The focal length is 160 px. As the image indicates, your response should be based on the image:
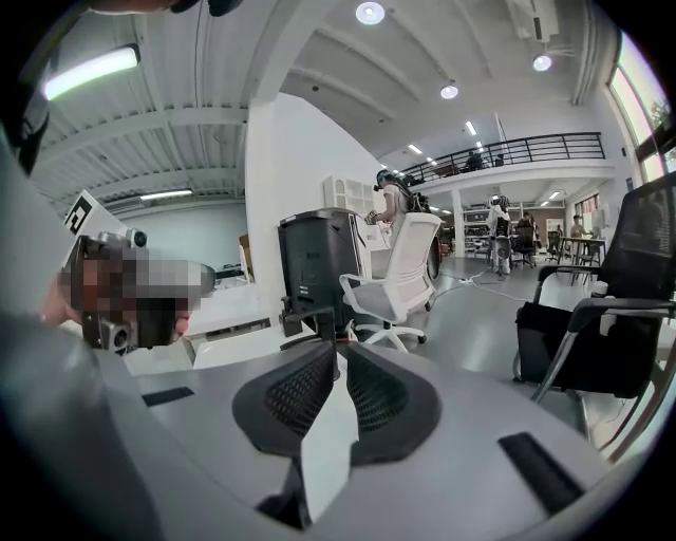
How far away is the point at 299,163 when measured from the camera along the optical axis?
2178 millimetres

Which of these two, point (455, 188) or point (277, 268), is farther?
point (455, 188)

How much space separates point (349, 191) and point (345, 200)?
0.194 metres

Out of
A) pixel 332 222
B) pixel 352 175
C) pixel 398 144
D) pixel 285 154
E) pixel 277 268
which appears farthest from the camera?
pixel 398 144

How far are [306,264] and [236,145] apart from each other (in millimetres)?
2539

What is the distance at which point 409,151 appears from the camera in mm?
6009

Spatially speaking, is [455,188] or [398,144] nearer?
[455,188]

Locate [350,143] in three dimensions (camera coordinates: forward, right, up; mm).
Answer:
(2830, 239, 2519)

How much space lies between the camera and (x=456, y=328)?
45.06 inches

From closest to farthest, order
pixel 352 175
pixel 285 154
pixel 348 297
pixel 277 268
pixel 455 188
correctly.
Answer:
pixel 348 297 < pixel 277 268 < pixel 285 154 < pixel 352 175 < pixel 455 188

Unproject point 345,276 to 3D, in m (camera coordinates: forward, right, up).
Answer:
(0.910, 0.042, -0.065)

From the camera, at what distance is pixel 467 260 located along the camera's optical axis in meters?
3.926

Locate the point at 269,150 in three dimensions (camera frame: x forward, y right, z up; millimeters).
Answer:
(1260, -653, 1089)

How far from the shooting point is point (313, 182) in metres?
2.342

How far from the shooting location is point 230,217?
146.20 inches

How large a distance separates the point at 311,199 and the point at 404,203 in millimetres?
1467

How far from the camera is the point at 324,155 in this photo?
2.468m

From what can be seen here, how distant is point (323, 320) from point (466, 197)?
6.444 m

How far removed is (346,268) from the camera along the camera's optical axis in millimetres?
1237

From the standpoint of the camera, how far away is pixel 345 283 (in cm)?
94.5

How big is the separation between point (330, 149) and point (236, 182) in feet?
6.956

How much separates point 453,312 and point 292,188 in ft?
8.349

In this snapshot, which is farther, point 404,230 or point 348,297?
point 348,297
